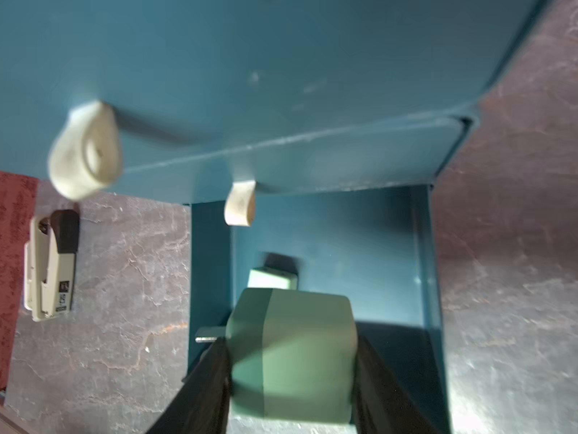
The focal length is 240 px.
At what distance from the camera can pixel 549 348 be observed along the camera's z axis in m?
0.161

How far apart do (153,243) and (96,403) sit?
0.706 feet

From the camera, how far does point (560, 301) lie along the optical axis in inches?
6.33

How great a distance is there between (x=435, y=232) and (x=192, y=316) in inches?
8.19

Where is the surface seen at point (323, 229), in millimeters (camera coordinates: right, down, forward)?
(31, 10, 225)

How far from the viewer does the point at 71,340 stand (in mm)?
362

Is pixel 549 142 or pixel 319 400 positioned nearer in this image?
pixel 319 400

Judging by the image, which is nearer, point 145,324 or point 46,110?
point 46,110

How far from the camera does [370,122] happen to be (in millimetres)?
66

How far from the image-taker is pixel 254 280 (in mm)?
218

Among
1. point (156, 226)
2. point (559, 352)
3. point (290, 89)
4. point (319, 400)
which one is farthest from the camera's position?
point (156, 226)

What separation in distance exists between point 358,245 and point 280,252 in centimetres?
7.5

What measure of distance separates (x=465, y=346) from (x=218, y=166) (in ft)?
0.674

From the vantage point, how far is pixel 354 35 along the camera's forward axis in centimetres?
4.0

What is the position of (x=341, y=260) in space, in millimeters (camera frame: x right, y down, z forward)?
(46, 36, 217)

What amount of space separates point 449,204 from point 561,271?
75 mm

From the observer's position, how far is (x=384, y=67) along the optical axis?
47mm

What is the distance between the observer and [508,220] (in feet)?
0.575

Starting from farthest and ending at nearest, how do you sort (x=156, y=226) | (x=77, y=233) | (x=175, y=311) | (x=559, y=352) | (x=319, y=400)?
(x=77, y=233), (x=156, y=226), (x=175, y=311), (x=559, y=352), (x=319, y=400)

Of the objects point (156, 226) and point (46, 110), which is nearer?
point (46, 110)

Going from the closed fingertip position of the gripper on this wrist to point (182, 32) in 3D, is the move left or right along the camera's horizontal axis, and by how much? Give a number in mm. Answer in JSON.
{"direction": "left", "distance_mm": 18}

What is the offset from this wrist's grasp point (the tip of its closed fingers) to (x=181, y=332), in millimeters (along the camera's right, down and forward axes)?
(-124, 74, 185)

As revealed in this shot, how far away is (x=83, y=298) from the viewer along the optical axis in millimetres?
363

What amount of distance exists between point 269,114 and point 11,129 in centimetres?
7.6

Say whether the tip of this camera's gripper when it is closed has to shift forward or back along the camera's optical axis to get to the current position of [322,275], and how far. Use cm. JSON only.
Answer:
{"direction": "forward", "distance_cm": 12.6}

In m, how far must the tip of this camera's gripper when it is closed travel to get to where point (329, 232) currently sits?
0.137

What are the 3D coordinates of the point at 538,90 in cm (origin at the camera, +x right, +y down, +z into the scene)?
(18.1, -8.6, 17.6)
